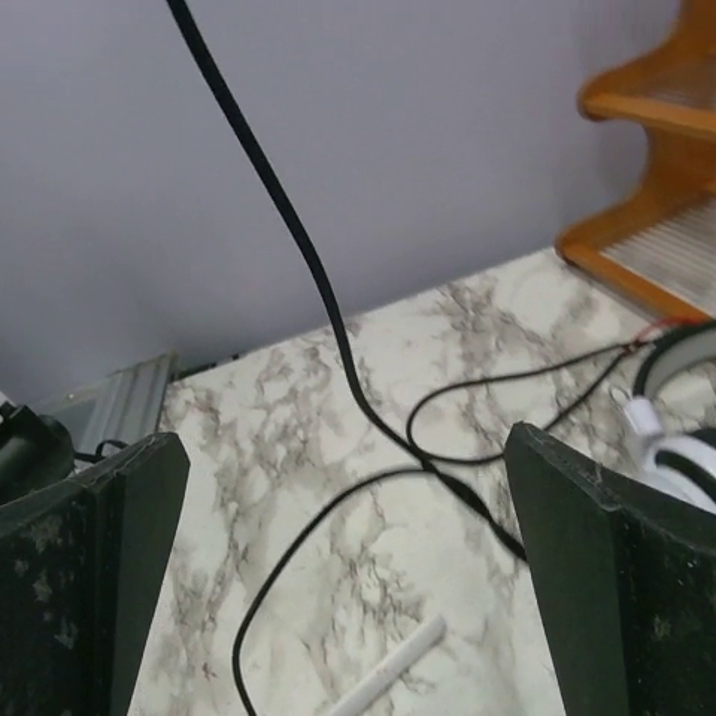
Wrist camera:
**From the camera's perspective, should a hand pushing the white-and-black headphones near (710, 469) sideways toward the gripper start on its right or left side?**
Right.

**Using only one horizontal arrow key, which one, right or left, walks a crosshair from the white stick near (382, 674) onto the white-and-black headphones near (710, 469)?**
Right.

